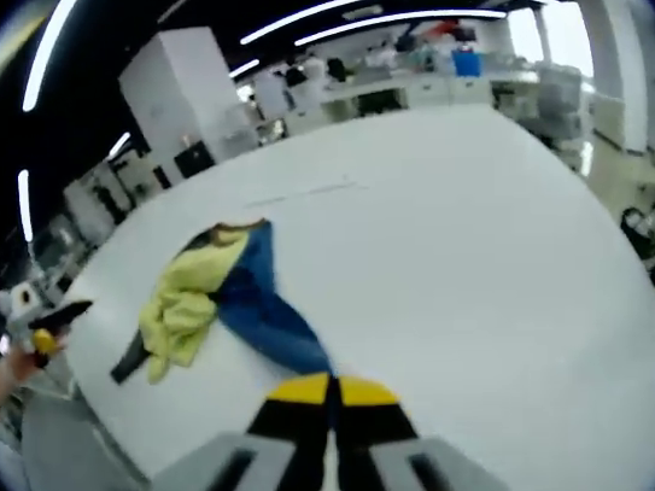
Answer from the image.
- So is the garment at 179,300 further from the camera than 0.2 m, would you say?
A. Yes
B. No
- A
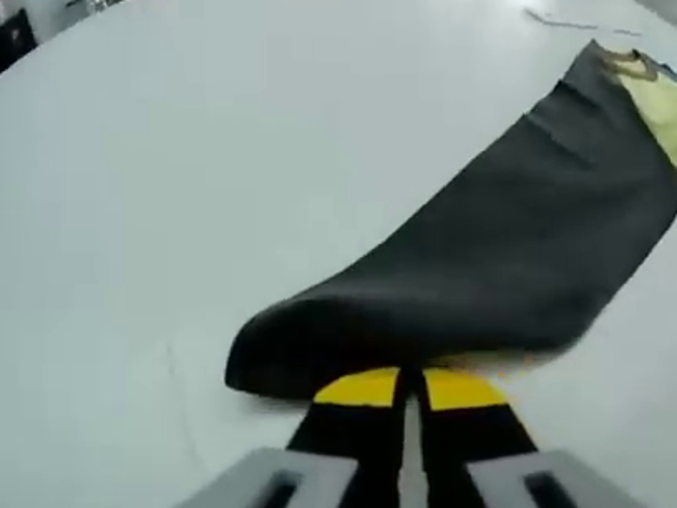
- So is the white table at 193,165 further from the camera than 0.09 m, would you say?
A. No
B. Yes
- B
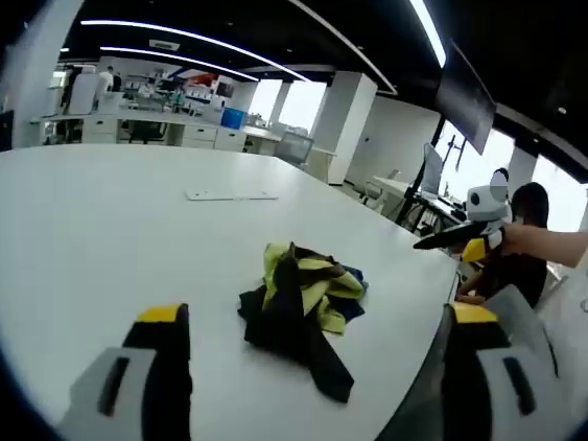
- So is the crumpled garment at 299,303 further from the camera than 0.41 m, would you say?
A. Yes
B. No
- B
